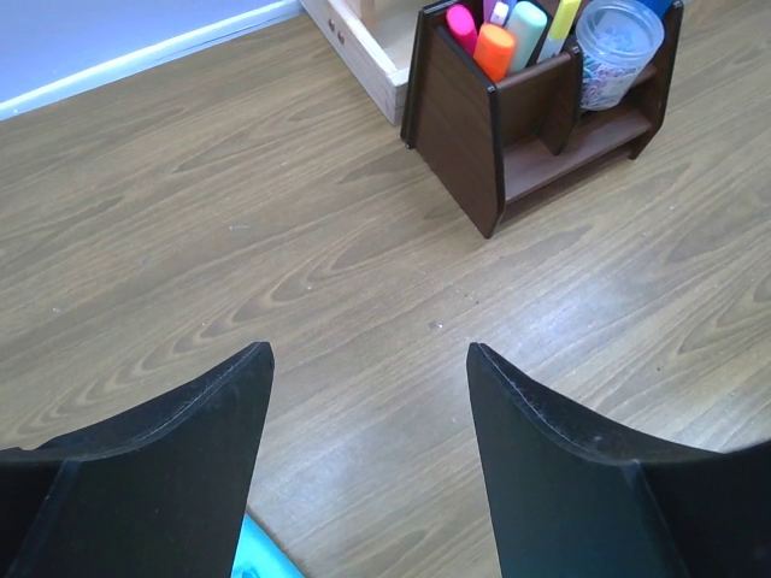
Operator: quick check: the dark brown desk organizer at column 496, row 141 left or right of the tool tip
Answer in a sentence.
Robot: Pretty sure it's right.
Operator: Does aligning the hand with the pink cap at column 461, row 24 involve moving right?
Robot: Yes
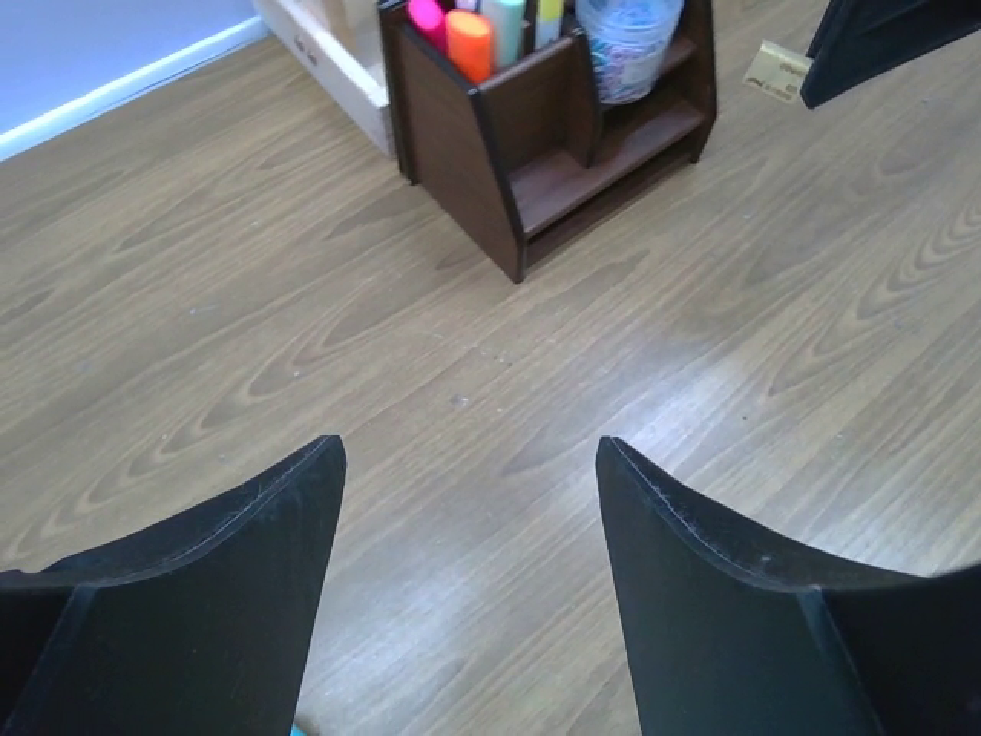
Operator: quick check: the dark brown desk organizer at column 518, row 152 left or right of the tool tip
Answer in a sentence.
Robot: Pretty sure it's right.
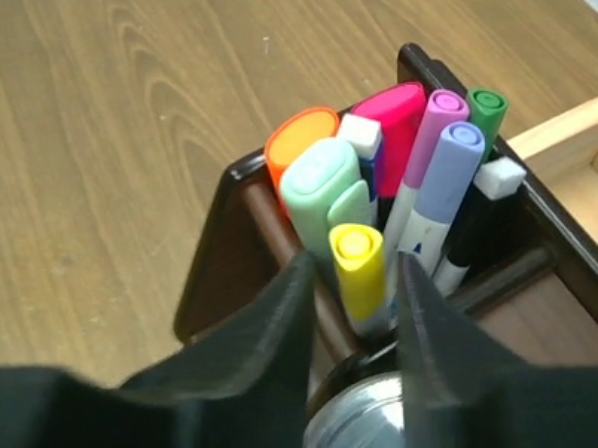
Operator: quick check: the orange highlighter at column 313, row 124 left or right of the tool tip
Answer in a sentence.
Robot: Pretty sure it's left.
